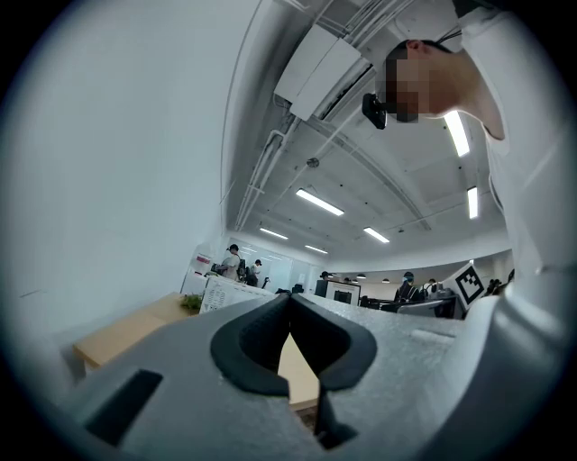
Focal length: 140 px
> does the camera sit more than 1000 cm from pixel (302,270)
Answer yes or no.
No
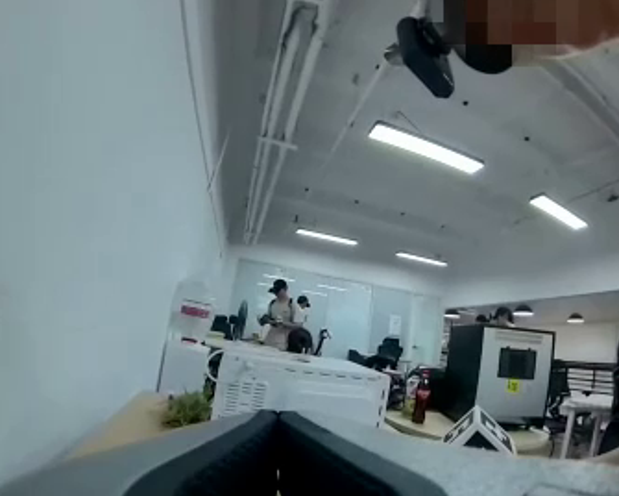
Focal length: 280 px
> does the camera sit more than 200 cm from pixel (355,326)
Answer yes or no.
Yes
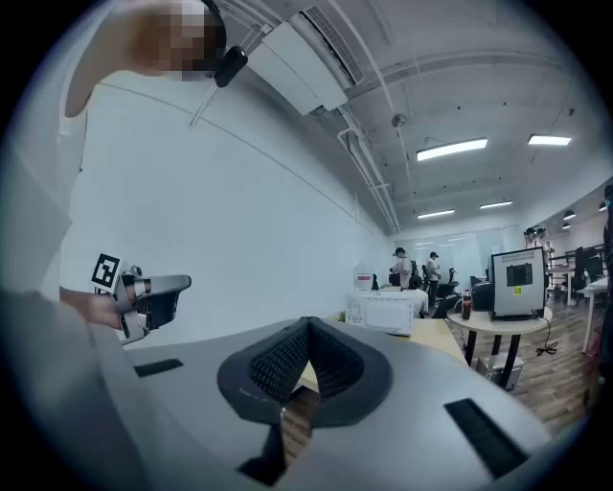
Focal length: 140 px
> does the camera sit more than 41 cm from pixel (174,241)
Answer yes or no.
Yes
